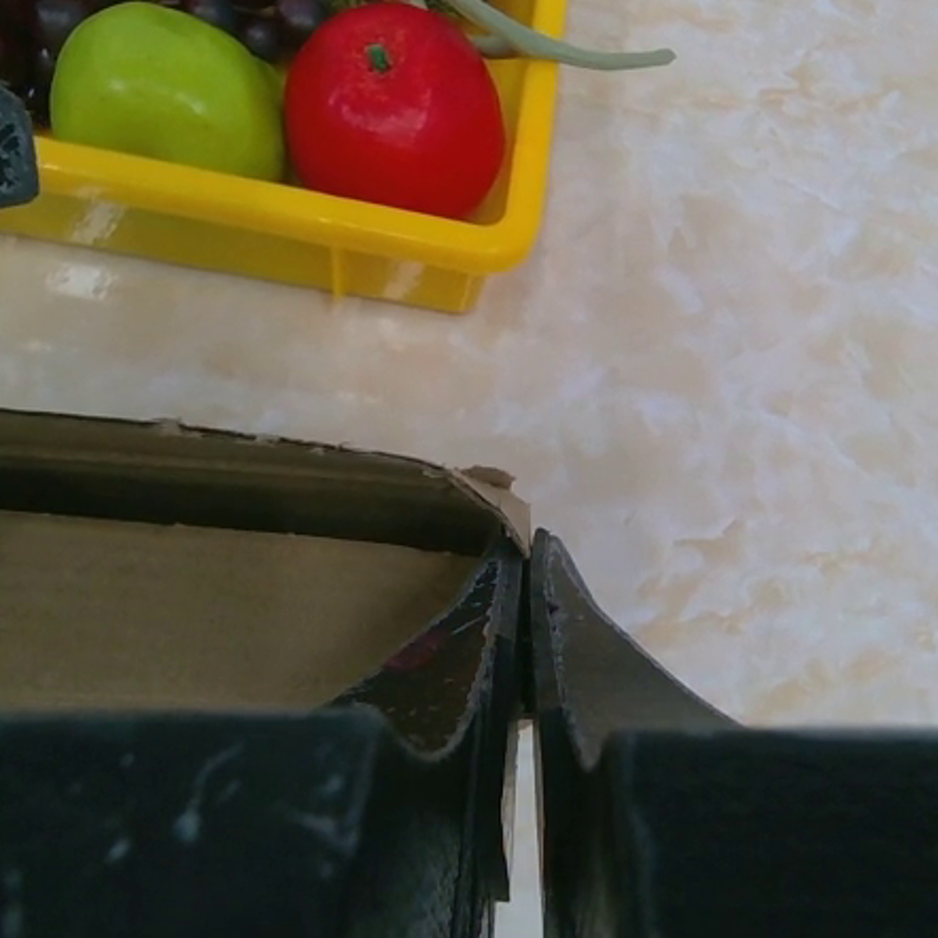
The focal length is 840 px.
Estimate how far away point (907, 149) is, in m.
0.402
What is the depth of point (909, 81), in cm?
42.2
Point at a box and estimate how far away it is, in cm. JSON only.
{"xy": [66, 561], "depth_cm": 13.6}
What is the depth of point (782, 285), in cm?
35.5
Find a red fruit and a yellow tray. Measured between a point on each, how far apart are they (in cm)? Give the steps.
Red fruit: at (391, 94), depth ≈ 26.5 cm
Yellow tray: at (105, 200), depth ≈ 24.9 cm
Offset in the image plane ≈ 9.2 cm
Depth offset = 26.5 − 24.9 = 1.6 cm
Straight-line distance = √(offset in the image plane² + depth offset²) = √(9.2² + 1.6²) = 9.3 cm
